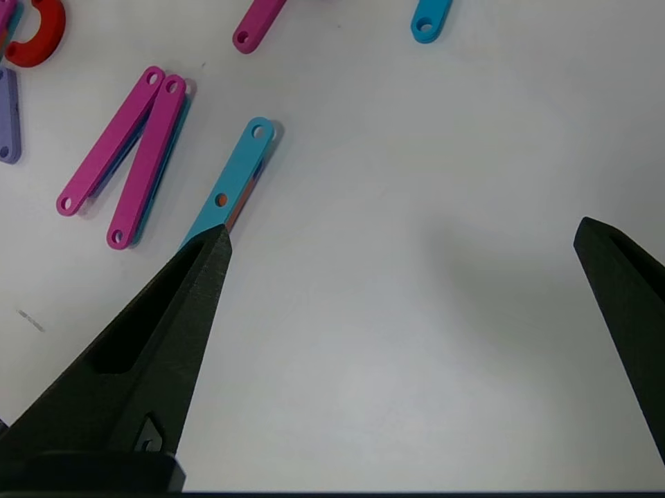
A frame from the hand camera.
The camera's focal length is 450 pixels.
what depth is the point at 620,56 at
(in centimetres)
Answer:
23.4 centimetres
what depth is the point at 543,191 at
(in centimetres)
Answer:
23.7 centimetres
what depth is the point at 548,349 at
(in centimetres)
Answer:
22.3 centimetres
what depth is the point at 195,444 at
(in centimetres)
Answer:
28.8 centimetres
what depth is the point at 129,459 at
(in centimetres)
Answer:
6.5 centimetres
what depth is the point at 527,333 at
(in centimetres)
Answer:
22.8 centimetres
